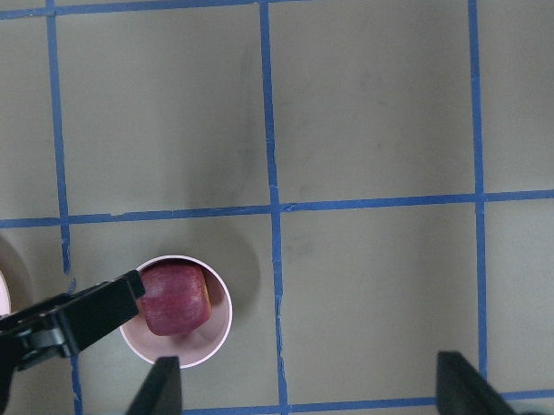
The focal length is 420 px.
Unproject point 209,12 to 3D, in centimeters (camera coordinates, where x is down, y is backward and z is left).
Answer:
(-21.9, -47.3, 7.5)

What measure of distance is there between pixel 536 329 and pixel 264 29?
468mm

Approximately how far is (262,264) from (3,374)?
29.3 centimetres

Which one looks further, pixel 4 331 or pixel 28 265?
pixel 28 265

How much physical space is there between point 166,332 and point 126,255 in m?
0.105

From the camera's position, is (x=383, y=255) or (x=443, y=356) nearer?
(x=443, y=356)

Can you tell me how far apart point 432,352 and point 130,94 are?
0.458 m

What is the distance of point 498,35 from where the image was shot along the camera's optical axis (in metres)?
0.475

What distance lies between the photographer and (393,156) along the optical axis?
0.482m

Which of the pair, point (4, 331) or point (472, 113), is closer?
point (4, 331)

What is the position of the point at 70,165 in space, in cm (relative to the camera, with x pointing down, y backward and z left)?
(-4.8, -48.1, 23.7)

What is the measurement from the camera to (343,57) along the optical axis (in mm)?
476

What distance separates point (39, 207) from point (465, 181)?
1.609ft

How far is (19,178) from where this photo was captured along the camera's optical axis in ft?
1.579

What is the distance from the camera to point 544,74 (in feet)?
1.567

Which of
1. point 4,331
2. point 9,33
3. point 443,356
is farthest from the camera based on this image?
point 9,33

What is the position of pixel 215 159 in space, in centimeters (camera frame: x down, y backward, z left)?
(-5.4, -48.1, 7.0)

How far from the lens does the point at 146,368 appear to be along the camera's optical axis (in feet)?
1.619

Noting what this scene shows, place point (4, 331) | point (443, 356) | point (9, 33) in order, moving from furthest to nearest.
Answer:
point (9, 33) → point (4, 331) → point (443, 356)

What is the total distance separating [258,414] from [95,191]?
32.4cm

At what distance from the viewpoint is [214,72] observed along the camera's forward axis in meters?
0.477

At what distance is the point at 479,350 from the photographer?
0.492 metres

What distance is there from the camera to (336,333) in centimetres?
49.0
